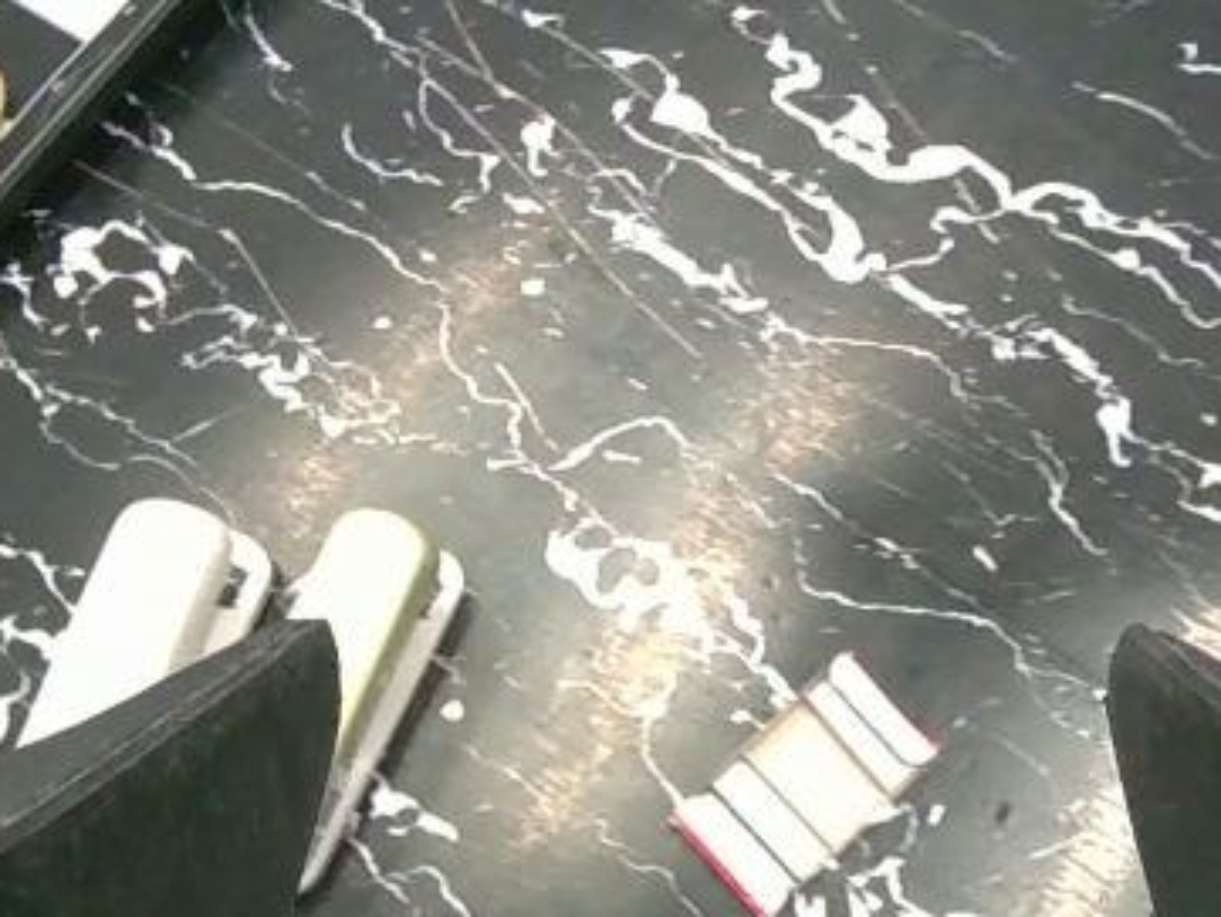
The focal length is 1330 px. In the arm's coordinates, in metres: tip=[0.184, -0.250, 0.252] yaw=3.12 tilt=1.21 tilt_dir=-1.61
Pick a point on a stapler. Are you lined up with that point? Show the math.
Stapler: at (180, 587)
Spot straight below the gripper: (702, 832)
Offset right in the image ≈ -0.138 m
Offset up in the image ≈ 0.058 m
Image right, in the arm's axes = (cos(yaw), sin(yaw)) = (cos(3.12), sin(3.12)) = (-1.000, 0.022)
Image up, in the arm's axes = (-sin(yaw), cos(yaw)) = (-0.022, -1.000)
Move = offset right · image right + offset up · image up = -0.138 · (-1.000, 0.022) + 0.058 · (-0.022, -1.000) = (0.137, -0.061) m
Target = tip + move = (0.184, -0.250) + (0.137, -0.061) = (0.321, -0.311) m
Distance to move = √(0.137² + (-0.061)²) = 0.150 m
Lined up (within 0.02 m)? 0.150 ≥ 0.02, so no
